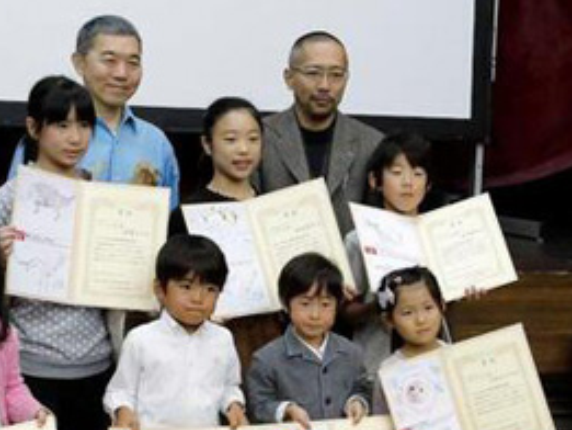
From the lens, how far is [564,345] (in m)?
3.51

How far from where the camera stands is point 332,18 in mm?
4246

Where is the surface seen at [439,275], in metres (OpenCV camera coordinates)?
(0.34, 0.14, 2.88)

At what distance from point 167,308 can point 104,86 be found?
0.54m

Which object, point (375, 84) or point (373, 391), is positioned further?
point (375, 84)

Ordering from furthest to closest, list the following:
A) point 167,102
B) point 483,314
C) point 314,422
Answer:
point 167,102 > point 483,314 > point 314,422

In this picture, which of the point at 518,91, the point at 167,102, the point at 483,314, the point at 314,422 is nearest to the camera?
the point at 314,422

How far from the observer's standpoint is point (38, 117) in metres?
2.63

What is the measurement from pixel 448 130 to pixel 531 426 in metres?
1.78

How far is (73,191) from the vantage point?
8.60 feet

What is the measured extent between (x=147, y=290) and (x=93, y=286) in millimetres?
114

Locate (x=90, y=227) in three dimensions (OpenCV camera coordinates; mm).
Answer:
(-398, 25, 2643)

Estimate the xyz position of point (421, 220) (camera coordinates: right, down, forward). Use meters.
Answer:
(0.31, 0.01, 2.93)

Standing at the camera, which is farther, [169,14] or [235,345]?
[169,14]

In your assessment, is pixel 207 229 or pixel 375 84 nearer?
pixel 207 229

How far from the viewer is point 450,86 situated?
172 inches

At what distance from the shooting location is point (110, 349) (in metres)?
2.78

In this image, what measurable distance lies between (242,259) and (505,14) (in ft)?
8.83

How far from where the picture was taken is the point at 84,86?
2739 mm

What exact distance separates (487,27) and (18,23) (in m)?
1.56

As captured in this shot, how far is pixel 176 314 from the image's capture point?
260 centimetres

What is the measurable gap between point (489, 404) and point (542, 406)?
4.7 inches

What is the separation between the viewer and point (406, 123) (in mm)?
4317
